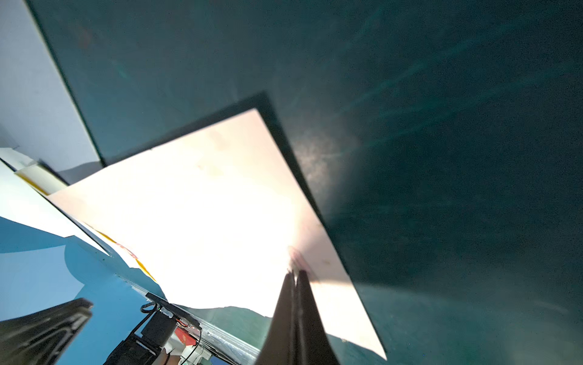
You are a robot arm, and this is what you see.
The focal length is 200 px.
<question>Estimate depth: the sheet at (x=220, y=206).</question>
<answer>Roughly 8.4 cm</answer>
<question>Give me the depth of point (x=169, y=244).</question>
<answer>Roughly 15.0 cm</answer>
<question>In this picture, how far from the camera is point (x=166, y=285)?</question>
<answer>Roughly 24.9 cm</answer>
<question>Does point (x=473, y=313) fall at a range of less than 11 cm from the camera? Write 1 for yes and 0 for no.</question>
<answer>1</answer>
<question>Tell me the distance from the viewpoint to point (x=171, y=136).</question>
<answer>Roughly 7.3 cm</answer>
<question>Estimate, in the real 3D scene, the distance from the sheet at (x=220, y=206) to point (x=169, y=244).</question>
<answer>Roughly 9.7 cm</answer>
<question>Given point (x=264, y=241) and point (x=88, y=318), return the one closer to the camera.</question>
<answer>Point (x=264, y=241)</answer>
